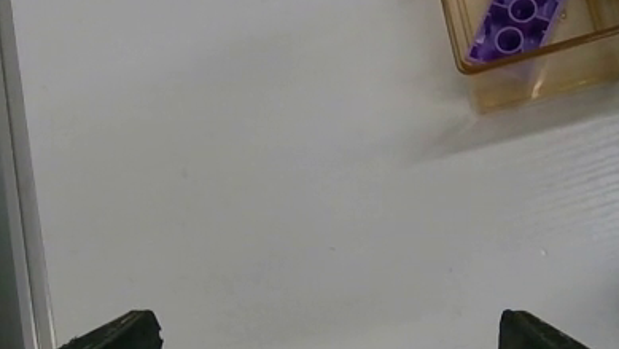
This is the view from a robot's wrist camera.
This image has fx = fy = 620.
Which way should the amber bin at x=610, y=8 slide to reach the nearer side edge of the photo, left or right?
right
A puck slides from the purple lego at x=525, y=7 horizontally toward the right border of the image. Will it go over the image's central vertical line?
no
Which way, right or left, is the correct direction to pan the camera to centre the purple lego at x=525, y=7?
right
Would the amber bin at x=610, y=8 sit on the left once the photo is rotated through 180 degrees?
yes
